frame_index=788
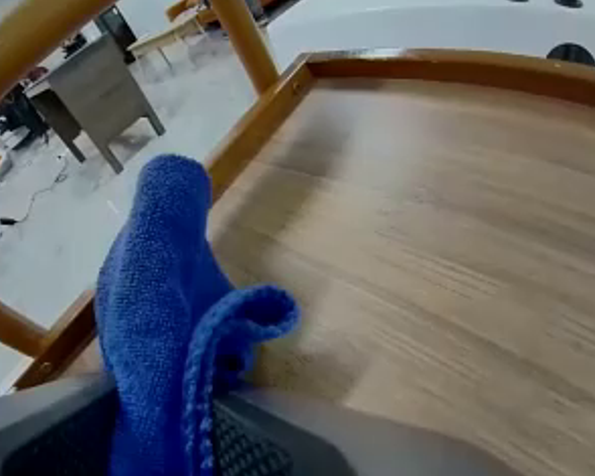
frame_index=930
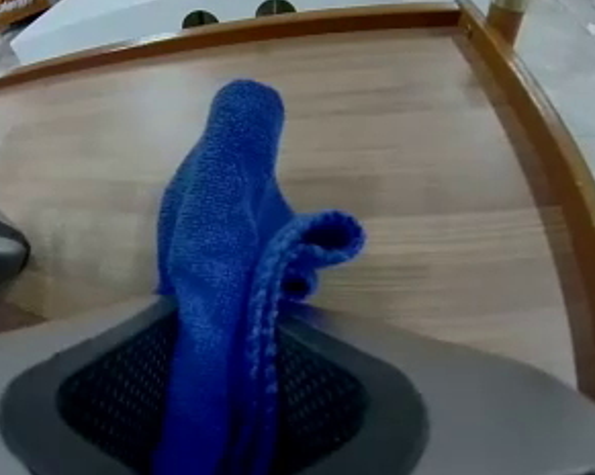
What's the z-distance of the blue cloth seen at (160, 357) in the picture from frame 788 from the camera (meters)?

0.07m.

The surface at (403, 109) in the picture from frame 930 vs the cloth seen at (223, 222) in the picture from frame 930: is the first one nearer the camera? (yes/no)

No.

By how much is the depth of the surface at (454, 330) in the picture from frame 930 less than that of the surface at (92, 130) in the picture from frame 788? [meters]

1.31m.

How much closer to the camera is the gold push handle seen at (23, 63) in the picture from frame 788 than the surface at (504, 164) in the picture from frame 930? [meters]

0.06m.

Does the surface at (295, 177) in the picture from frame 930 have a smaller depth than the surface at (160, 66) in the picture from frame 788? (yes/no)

Yes.

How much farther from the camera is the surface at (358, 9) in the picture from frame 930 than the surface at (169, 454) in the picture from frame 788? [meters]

0.13m.

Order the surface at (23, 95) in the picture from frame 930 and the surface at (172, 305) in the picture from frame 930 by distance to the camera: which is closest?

The surface at (172, 305) in the picture from frame 930.

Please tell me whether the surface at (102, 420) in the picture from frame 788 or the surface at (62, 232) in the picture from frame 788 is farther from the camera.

The surface at (62, 232) in the picture from frame 788.

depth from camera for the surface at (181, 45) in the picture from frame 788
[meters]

3.65m.

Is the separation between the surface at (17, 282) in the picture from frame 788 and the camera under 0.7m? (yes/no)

No.

